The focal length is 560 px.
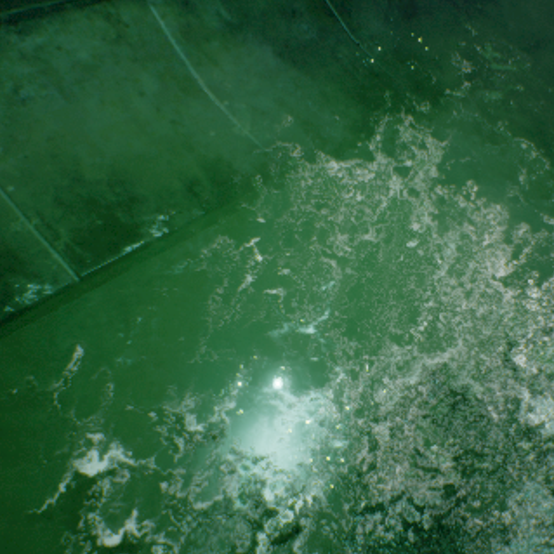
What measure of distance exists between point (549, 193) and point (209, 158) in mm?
2243

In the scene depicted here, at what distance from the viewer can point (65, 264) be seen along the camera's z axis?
2.71 metres

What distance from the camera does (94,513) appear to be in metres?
2.20

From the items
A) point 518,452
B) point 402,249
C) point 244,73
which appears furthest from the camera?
point 244,73

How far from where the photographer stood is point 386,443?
243 cm

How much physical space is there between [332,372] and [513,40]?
350cm

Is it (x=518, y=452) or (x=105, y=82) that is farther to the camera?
(x=105, y=82)

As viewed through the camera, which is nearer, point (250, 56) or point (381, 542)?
point (381, 542)

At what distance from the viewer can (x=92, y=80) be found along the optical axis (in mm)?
3240

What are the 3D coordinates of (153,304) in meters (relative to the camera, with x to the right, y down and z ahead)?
(-0.55, 0.14, 2.78)

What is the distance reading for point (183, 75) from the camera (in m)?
3.44

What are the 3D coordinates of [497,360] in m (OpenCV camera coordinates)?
(1.16, 0.44, 2.73)

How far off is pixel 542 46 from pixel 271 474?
14.5 ft

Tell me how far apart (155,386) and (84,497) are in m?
0.51

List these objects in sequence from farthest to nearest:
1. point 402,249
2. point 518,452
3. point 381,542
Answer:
point 402,249 → point 518,452 → point 381,542

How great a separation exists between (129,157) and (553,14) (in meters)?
4.12

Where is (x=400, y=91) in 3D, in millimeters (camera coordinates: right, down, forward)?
(877, -1283, 3827)

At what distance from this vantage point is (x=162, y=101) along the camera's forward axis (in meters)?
3.34

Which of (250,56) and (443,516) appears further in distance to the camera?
(250,56)

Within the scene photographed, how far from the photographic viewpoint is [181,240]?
9.86 ft

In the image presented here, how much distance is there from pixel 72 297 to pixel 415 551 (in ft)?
6.11

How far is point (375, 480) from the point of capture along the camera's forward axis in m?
2.33

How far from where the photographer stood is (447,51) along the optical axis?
4205 mm
